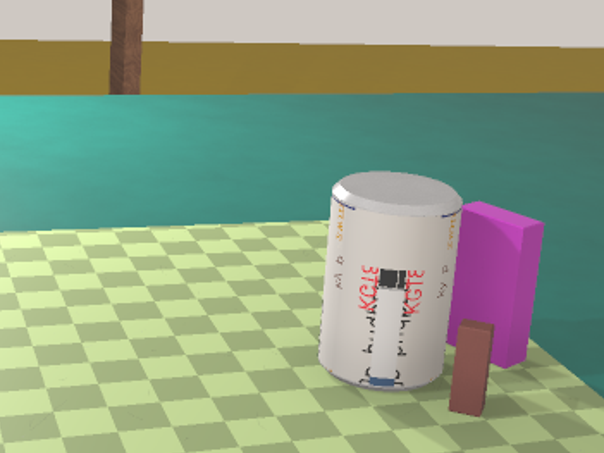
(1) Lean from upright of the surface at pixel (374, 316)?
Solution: 0 degrees
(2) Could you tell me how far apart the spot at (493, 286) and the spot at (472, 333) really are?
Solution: 7.7cm
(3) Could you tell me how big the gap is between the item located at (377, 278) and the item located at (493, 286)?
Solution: 2.2cm
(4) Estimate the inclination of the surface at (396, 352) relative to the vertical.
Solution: 0 degrees
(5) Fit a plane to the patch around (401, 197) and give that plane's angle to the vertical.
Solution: 89 degrees
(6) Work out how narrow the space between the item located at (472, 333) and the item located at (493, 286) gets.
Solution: 5.7cm
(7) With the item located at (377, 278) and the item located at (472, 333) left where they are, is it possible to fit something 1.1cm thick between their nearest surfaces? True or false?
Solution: True
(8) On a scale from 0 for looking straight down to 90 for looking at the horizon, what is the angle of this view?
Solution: 72 degrees
